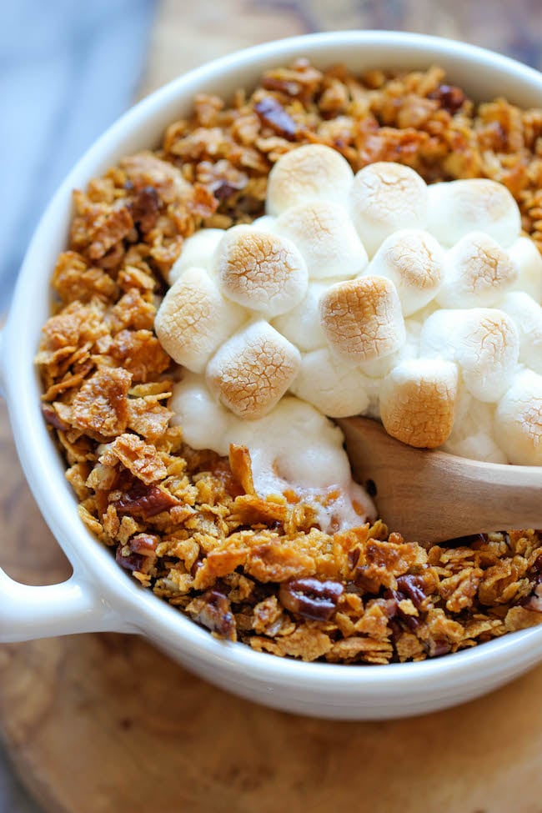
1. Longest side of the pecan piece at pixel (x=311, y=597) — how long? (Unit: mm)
17 millimeters
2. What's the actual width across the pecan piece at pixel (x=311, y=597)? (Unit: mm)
11 millimeters
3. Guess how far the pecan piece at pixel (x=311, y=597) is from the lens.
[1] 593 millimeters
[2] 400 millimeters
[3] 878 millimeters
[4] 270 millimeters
2
